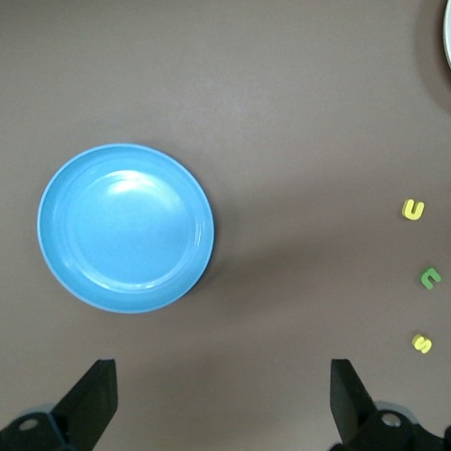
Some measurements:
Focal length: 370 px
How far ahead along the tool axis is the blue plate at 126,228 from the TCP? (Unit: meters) The blue plate at 126,228 is 0.273m ahead.
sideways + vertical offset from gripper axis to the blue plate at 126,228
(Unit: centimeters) Move the gripper 13.4cm to the left and 3.9cm up.
